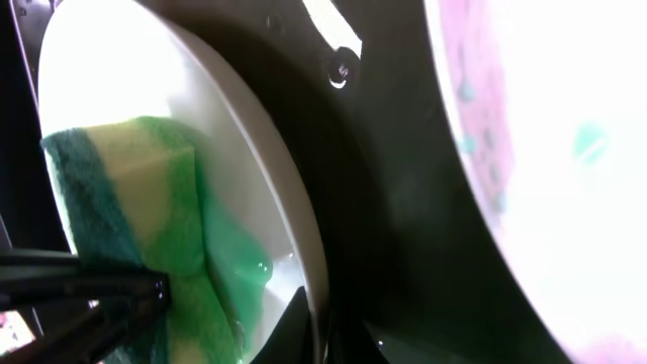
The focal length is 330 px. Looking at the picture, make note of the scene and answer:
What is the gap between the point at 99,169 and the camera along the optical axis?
0.320 feet

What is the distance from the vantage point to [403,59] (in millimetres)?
73

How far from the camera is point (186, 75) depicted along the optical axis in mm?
103

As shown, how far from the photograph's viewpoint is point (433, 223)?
78 mm

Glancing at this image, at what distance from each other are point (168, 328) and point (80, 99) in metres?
0.104

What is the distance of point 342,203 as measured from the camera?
0.302ft

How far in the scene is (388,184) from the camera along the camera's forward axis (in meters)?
0.083

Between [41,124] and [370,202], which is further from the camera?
[41,124]

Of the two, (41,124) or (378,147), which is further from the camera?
(41,124)

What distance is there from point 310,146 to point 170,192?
0.169 feet

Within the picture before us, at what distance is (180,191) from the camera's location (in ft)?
0.364

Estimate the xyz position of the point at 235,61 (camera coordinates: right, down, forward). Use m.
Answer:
(-0.027, -0.037, 0.102)

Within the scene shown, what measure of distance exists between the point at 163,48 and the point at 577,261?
0.402 feet

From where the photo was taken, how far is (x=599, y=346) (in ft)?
0.210

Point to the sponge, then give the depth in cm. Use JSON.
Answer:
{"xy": [132, 202], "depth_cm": 10.2}

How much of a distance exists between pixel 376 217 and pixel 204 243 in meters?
0.069

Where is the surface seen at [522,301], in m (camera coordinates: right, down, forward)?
(0.044, 0.026, 0.071)

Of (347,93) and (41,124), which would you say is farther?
(41,124)
